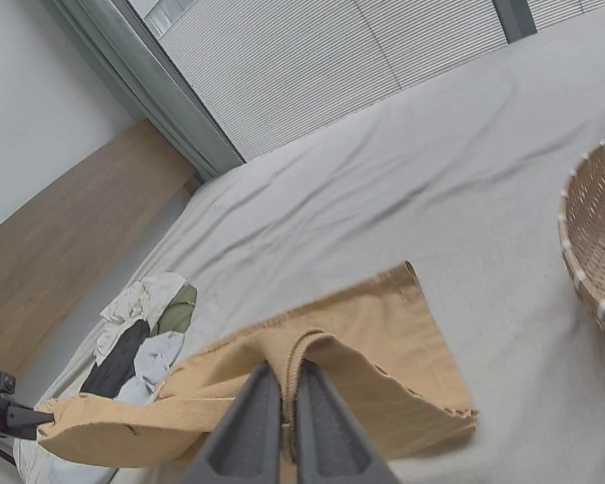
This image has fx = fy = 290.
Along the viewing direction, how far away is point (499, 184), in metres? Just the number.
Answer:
0.406
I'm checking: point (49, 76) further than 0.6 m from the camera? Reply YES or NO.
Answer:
YES
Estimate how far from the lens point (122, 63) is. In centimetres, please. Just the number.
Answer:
107.2
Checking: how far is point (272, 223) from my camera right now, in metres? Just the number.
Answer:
0.731
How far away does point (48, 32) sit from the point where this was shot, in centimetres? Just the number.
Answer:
92.2
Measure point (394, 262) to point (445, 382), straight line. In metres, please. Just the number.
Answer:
0.194
